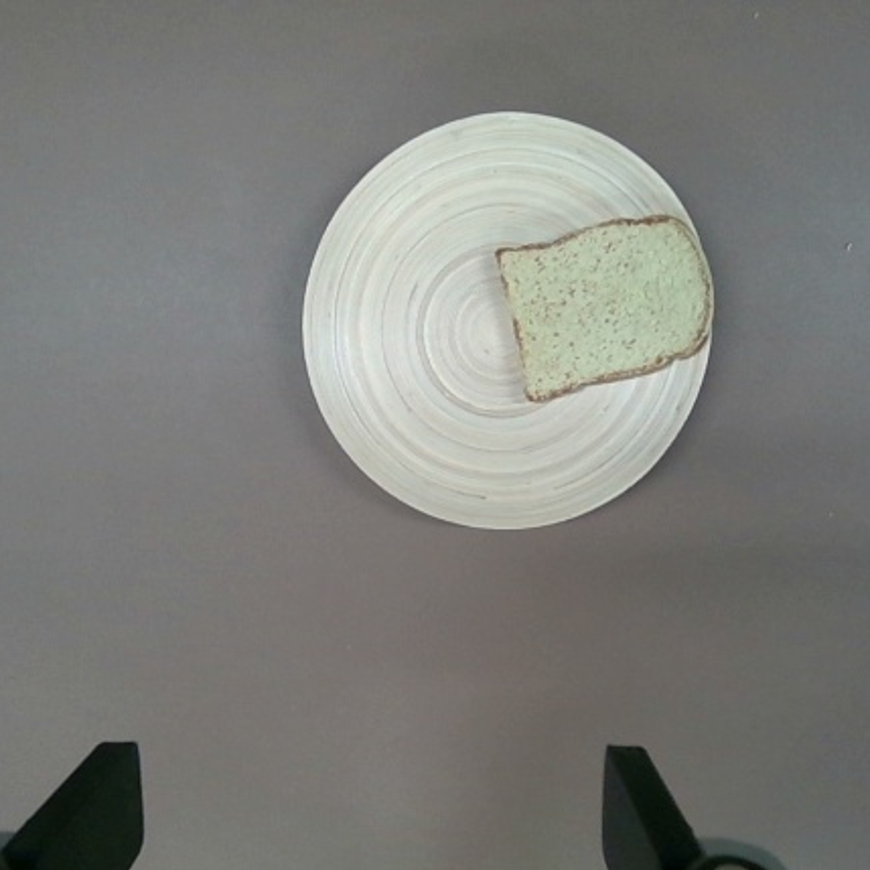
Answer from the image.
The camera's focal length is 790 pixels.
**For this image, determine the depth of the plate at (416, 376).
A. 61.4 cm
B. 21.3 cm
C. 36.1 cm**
A.

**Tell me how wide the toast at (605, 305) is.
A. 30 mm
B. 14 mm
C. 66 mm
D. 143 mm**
D.

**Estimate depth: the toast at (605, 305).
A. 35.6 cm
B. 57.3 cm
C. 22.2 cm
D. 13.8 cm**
B.

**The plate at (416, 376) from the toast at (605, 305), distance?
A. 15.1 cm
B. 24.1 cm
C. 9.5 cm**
A.

